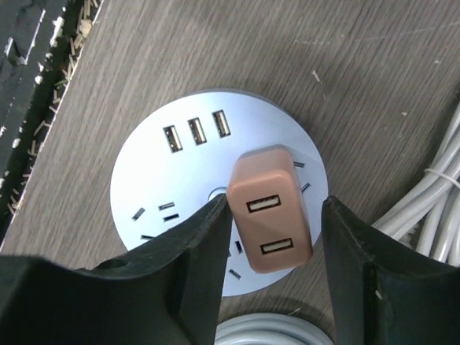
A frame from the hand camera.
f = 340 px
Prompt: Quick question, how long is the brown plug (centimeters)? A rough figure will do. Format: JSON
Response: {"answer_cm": 5}

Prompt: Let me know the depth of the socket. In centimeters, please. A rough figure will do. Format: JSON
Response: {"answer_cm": 16}

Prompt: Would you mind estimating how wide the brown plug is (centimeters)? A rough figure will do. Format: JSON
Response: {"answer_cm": 3}

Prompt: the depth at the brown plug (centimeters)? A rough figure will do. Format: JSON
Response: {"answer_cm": 13}

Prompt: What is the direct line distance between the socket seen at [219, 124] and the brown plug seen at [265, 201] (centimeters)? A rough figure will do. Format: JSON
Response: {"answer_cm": 5}

